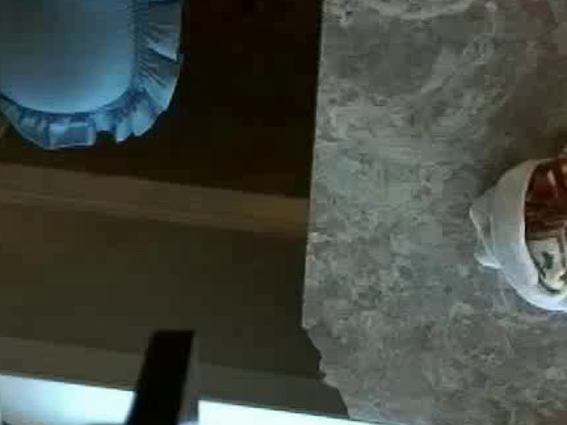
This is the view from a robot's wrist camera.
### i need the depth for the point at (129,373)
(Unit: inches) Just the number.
44.8

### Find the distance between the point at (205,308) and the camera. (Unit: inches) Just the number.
51.1

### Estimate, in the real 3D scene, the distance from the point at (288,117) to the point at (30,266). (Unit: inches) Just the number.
17.0

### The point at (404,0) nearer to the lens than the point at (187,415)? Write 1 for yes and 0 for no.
0

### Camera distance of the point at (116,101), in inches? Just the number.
38.4

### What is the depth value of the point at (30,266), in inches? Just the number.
53.7

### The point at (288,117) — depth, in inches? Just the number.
56.4

